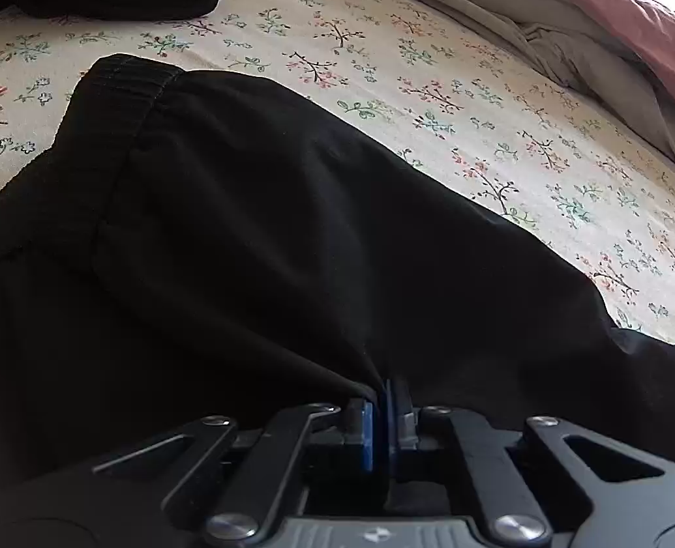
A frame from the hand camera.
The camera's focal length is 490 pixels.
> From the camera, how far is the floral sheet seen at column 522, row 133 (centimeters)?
Its depth is about 40.6 centimeters.
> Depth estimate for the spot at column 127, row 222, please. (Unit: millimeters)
The camera is 157 millimeters from the spot at column 127, row 222.
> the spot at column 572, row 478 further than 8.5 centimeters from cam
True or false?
False
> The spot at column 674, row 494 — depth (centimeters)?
Close to 5.5 centimeters.
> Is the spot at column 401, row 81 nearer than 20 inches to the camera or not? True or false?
True
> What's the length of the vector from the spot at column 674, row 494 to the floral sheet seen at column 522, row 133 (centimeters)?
roughly 40.4 centimeters
